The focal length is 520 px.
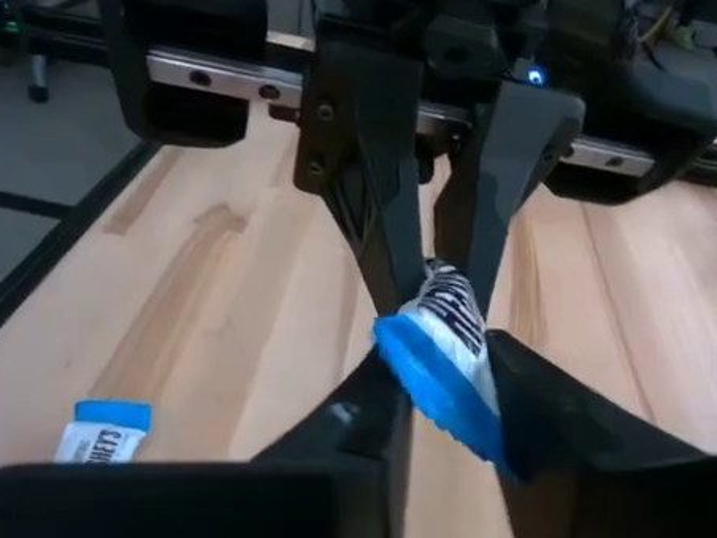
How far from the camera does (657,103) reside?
0.153 m

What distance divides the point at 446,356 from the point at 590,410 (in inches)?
1.08

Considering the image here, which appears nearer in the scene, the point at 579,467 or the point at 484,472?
the point at 579,467

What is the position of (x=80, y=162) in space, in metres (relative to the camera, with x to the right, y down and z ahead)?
(-0.935, -0.359, 1.839)

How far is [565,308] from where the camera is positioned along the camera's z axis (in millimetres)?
358

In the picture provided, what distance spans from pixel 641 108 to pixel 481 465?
189 millimetres

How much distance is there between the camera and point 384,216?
0.134 m

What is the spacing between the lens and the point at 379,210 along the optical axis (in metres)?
0.134

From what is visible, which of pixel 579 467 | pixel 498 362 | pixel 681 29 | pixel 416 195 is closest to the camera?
pixel 579 467

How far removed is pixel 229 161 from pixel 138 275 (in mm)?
149

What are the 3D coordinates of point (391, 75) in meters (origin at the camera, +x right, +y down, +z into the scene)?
(0.009, -0.052, 0.139)

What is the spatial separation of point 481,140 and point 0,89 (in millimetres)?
2554

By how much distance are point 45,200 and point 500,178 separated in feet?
6.020

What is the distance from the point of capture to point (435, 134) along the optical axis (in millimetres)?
169

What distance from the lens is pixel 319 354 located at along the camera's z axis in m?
0.307

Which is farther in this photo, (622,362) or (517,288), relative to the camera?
(517,288)

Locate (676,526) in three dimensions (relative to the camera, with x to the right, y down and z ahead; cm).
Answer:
(2.8, 2.3, 4.3)

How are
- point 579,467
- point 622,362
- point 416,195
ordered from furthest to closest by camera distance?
point 622,362 → point 416,195 → point 579,467

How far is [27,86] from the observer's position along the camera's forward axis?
2.197 m

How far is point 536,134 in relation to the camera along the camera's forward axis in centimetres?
14.6

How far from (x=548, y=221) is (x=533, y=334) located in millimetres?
140

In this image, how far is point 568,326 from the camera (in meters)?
0.345

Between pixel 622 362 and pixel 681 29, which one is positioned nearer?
pixel 622 362
